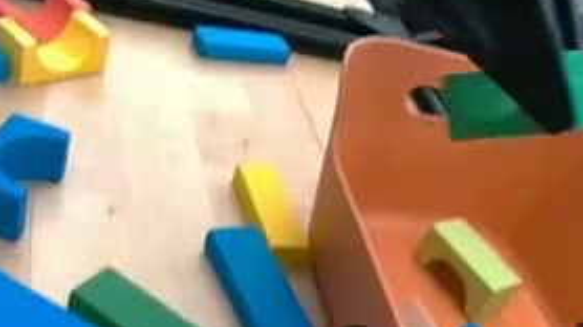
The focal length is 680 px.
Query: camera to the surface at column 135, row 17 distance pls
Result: about 55.5 centimetres
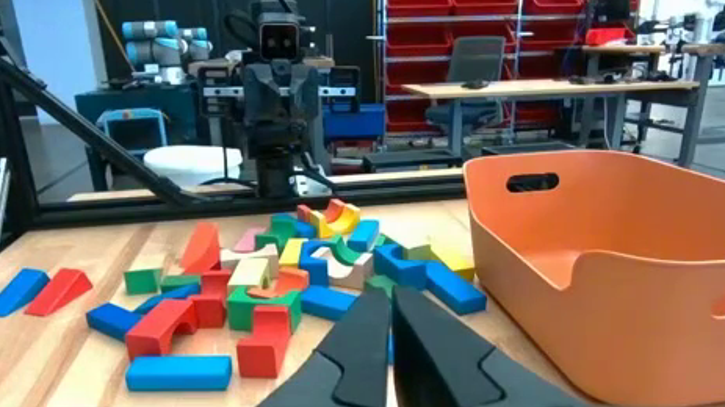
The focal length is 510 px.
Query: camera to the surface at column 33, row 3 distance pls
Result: about 438.4 centimetres
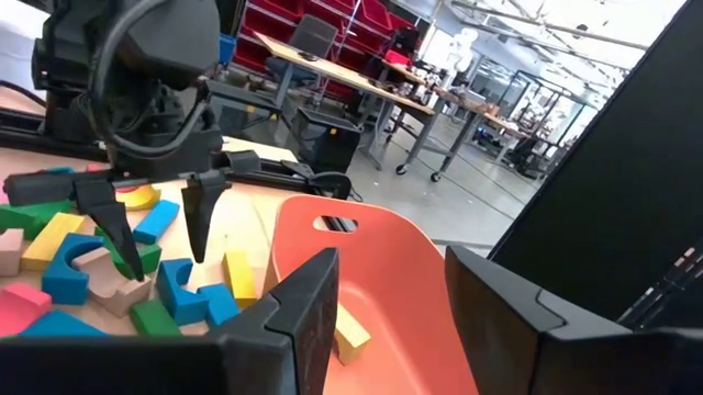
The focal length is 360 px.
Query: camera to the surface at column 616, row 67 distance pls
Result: about 459.9 centimetres
